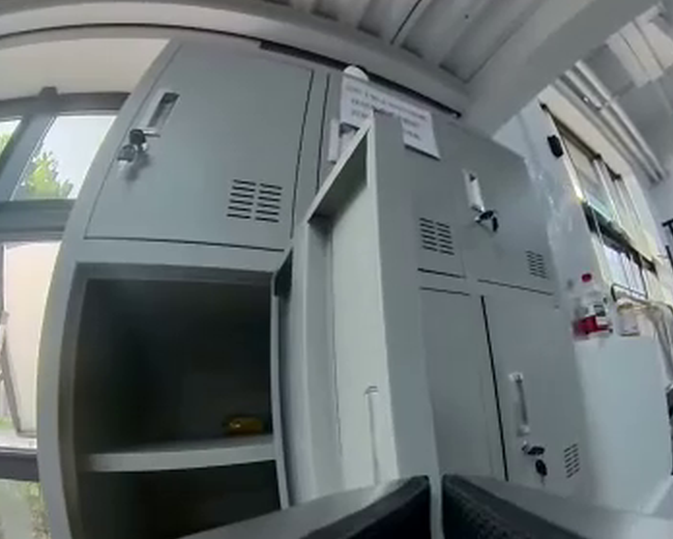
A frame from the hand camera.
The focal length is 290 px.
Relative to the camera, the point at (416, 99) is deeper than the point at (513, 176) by 0.855 metres.
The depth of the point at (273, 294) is 0.370 metres.
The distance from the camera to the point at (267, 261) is 0.385 metres.
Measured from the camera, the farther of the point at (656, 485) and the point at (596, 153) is the point at (596, 153).
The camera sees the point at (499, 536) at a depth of 0.049 metres.
